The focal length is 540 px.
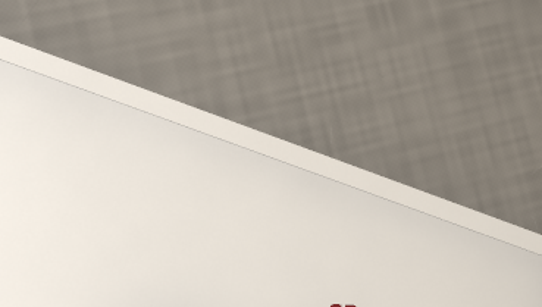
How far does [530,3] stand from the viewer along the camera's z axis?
168mm

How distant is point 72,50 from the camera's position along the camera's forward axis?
165mm

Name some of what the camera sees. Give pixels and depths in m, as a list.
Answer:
- tray (71, 222): 0.161 m

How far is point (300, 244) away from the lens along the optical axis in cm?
16.2

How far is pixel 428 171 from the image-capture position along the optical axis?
0.17 m

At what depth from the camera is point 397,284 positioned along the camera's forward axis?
0.16 meters

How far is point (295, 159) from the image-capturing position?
15.2 centimetres

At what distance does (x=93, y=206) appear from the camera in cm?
16.1
